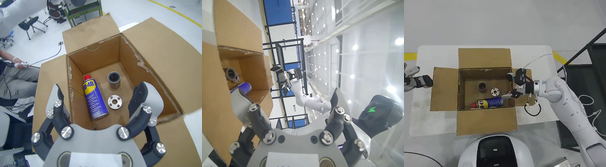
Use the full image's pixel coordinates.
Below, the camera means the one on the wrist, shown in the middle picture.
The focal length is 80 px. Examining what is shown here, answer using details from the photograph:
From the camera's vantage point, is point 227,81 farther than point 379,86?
No

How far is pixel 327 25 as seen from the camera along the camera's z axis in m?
4.429

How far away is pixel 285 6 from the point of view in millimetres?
2522

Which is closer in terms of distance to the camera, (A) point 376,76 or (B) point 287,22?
(B) point 287,22

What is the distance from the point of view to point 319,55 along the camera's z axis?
5985 millimetres

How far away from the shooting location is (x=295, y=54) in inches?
119.02

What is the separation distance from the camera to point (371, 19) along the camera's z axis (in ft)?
11.021

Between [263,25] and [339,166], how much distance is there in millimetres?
3569

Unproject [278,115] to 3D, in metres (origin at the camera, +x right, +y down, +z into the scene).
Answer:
(-0.990, 1.290, 2.963)

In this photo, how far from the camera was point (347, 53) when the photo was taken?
14.802ft

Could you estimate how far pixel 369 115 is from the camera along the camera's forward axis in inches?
18.38

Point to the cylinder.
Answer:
(231, 74)

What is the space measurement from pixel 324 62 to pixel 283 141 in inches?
241.52

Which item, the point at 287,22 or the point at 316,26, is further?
the point at 316,26

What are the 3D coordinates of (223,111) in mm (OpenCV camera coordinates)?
(-162, 56, 135)

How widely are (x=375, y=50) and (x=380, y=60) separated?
1.905 ft

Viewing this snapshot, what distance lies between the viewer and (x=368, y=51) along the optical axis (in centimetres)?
381.5

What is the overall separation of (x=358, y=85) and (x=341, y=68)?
55.01 inches
